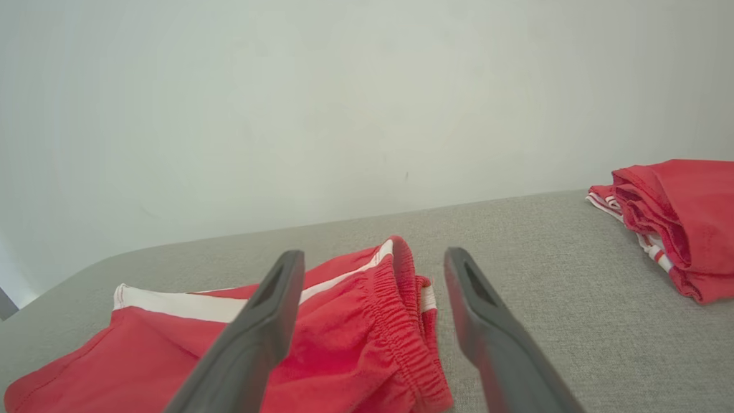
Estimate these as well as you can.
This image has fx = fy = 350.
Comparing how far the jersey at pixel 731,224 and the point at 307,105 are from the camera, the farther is the point at 307,105.
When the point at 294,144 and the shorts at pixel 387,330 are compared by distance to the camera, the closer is the shorts at pixel 387,330.
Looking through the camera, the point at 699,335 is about 7.4 in away.
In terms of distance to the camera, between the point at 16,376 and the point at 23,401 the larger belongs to the point at 16,376.
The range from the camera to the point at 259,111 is 25.8 in.
